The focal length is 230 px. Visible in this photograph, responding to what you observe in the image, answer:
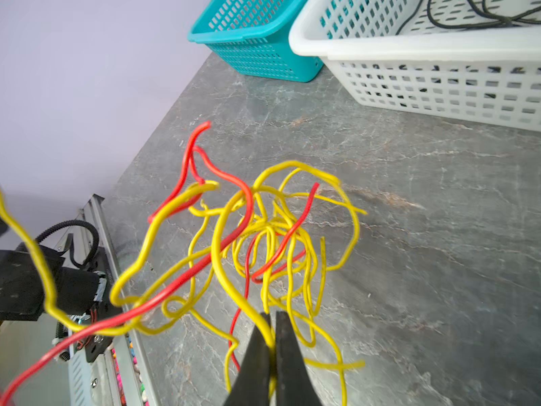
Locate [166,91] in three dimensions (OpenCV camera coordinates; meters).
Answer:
(-0.279, -0.280, 0.601)

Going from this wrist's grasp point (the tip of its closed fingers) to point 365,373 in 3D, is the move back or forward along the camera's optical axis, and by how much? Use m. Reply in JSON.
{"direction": "forward", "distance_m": 0.073}

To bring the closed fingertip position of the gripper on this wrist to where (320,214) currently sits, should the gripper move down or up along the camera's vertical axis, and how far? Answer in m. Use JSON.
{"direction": "up", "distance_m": 0.036}

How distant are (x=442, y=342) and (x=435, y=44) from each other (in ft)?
0.568

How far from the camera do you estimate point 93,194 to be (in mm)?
602

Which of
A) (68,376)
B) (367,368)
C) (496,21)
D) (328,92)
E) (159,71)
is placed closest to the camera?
(367,368)

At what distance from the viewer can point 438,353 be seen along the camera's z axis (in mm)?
153

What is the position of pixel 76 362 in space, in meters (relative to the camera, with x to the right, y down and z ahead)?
(-0.295, 0.226, 0.354)

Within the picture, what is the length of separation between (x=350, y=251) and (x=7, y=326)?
2.622ft

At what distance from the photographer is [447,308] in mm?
159

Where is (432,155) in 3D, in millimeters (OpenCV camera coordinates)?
(145, -40, 202)

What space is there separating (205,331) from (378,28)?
377mm

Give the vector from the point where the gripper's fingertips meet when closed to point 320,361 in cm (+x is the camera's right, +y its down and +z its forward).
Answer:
(4.1, 7.2, 9.1)

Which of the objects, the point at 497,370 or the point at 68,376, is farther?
the point at 68,376

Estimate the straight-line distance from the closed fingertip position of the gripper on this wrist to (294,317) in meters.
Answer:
0.126

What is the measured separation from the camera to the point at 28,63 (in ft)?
1.439

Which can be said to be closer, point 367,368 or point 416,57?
point 416,57

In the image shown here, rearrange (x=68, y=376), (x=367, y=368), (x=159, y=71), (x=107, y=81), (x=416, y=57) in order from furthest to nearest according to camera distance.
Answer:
(x=159, y=71), (x=107, y=81), (x=68, y=376), (x=367, y=368), (x=416, y=57)

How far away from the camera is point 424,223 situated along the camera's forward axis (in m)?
0.186

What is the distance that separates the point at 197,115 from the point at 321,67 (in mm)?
276

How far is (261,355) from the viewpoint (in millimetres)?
69

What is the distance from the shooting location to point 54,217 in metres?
0.567

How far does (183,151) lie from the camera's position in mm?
452

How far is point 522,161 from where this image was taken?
16.7 centimetres

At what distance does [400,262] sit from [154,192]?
42.8cm

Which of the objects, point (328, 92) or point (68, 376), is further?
point (68, 376)

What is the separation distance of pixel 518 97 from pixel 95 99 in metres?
0.697
